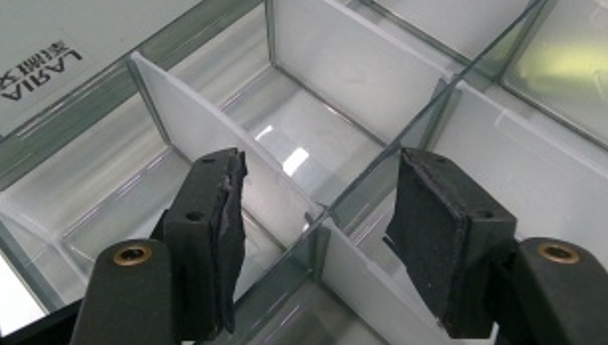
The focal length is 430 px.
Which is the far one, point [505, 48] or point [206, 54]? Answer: Point [206, 54] lies farther out.
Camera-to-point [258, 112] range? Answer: About 5.9 inches from the camera.
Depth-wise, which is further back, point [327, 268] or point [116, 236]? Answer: Probably point [116, 236].
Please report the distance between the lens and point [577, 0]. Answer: The depth is 4.8 inches.
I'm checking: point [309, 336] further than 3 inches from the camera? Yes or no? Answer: Yes.
